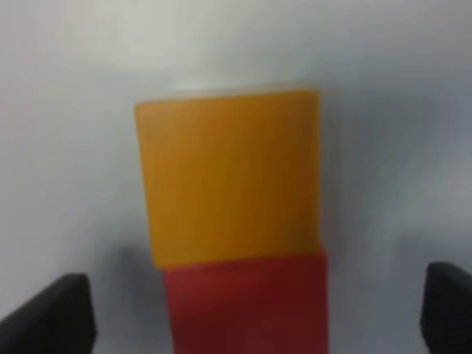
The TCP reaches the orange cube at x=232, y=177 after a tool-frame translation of 4 mm to the left, 33 mm up and 2 mm back.
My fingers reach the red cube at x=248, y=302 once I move 0 mm to the right, 0 mm down and 5 mm back.
